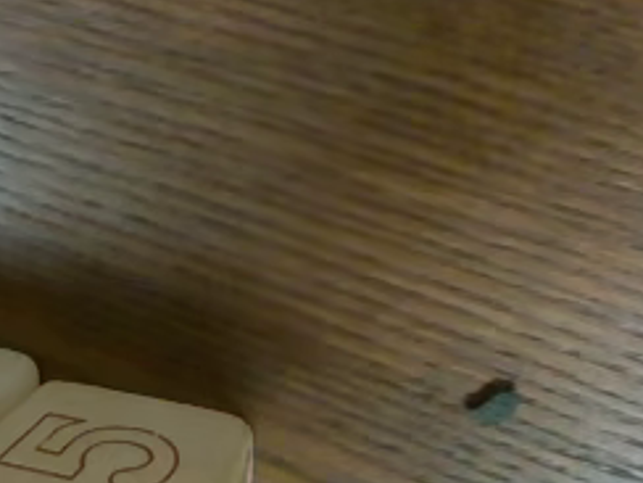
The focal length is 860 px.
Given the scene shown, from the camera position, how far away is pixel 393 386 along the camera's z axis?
0.332 ft

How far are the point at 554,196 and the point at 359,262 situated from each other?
0.022m

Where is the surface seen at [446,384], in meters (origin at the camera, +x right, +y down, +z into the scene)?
(0.014, 0.017, 0.100)

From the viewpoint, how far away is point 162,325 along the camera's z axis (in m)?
0.105

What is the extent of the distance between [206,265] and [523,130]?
0.038 meters

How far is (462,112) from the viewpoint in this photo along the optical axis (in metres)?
0.091

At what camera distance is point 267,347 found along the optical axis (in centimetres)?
10.3

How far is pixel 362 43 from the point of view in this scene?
9.1cm

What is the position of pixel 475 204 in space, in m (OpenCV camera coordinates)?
(0.016, -0.004, 0.093)

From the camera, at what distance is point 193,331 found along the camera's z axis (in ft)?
0.344

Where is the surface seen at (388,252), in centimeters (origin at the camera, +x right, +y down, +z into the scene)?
(0.7, 0.1, 9.7)

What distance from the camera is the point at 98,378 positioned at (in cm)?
11.0

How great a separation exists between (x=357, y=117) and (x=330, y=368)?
0.030 meters

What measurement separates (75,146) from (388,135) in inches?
1.46

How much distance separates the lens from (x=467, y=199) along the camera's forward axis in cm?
9.3

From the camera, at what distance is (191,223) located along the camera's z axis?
3.97 inches

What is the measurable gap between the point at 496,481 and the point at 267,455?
1.11 inches

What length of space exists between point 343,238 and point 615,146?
29 mm
